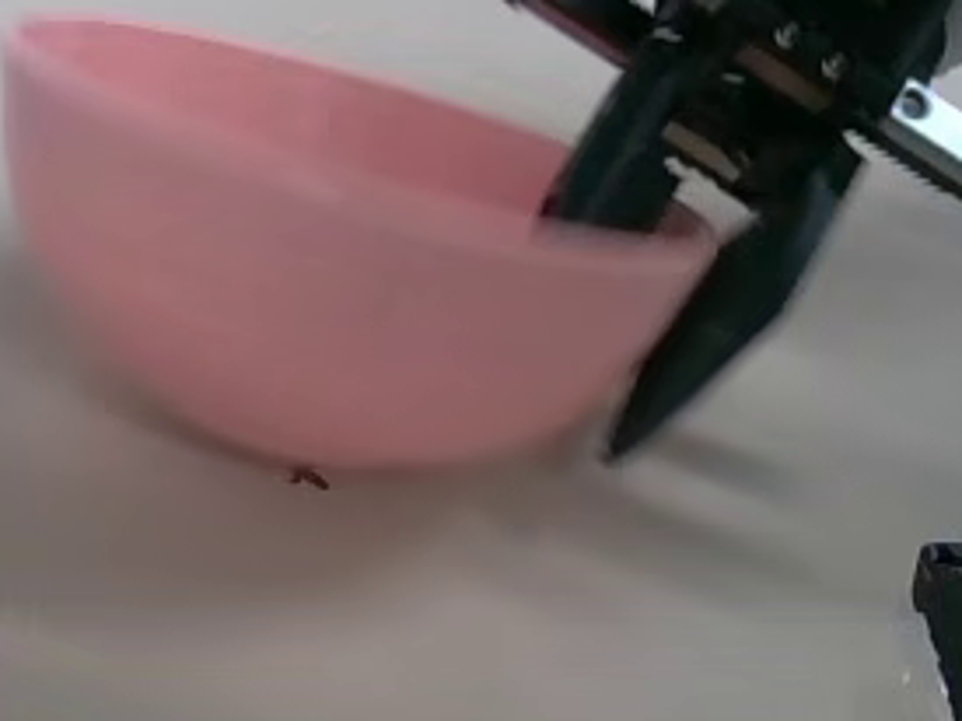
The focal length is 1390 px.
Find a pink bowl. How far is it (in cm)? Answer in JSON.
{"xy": [302, 320], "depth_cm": 22.0}
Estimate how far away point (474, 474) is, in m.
0.274
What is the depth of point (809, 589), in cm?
25.9
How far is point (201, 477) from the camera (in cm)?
26.1
